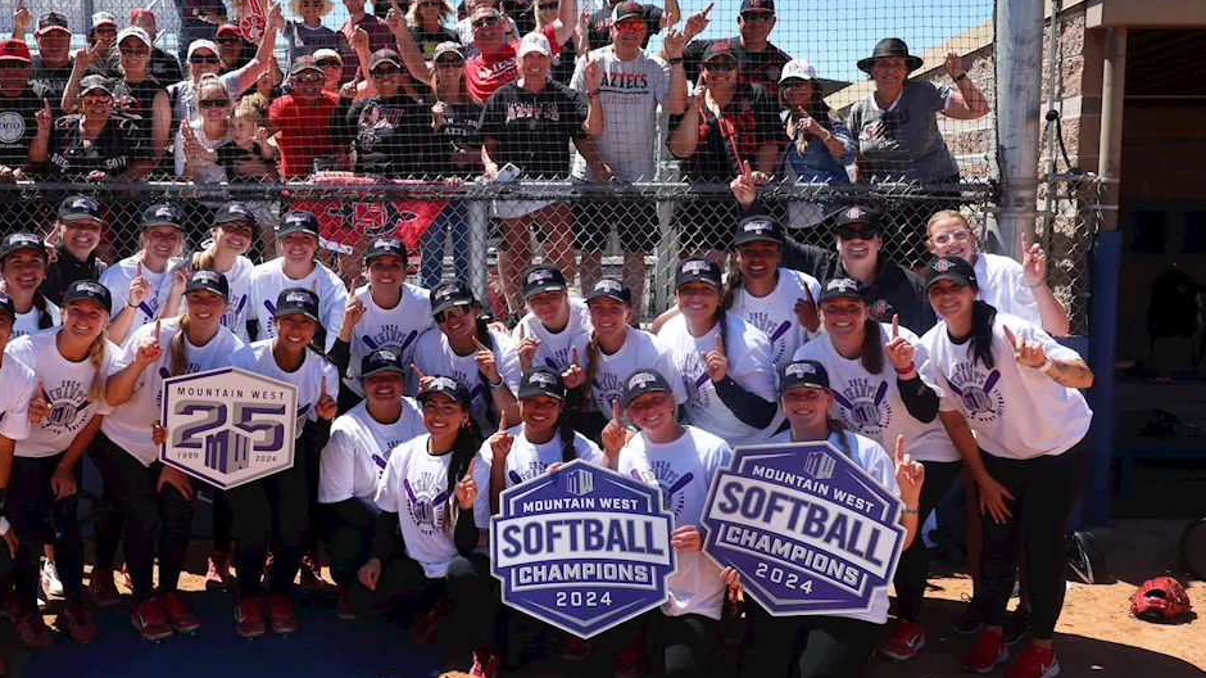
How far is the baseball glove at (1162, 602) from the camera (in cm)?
547.7
